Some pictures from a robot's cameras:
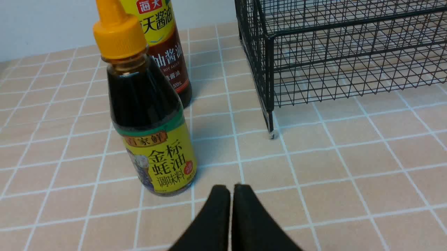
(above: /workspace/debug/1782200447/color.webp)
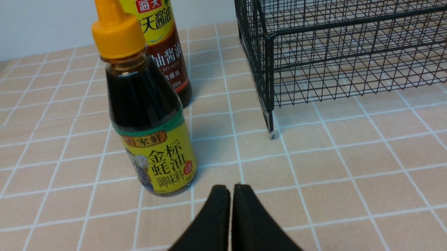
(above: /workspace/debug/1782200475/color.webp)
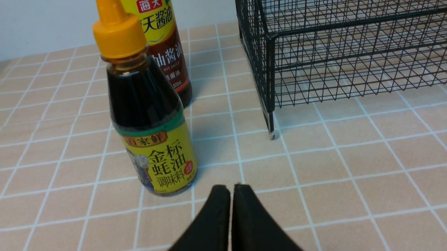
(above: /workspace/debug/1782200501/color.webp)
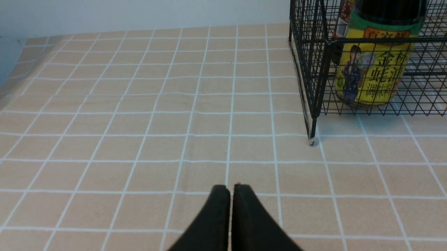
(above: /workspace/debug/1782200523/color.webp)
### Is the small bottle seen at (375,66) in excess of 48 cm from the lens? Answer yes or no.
No.

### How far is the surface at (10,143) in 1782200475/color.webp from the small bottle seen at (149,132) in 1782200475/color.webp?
22.5 cm.

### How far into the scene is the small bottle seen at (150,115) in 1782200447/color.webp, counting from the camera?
22.2 cm.

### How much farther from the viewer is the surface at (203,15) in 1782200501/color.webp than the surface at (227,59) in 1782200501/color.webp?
8.6 cm.

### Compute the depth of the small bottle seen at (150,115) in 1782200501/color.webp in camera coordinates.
22.1 cm.

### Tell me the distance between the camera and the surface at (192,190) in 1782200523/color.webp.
28.2 cm.

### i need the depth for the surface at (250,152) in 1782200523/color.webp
31.6 cm.

